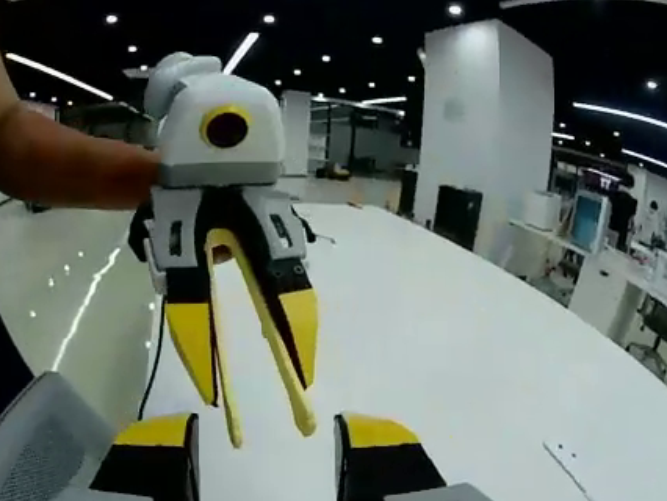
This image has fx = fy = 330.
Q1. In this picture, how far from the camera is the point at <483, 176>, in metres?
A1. 2.567 metres.

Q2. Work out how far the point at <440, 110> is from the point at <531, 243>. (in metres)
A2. 1.495 metres.

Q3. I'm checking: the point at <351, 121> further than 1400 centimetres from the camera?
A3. No.

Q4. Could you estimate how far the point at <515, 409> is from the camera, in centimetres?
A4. 47.6 centimetres.

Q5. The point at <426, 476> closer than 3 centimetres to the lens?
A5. No.

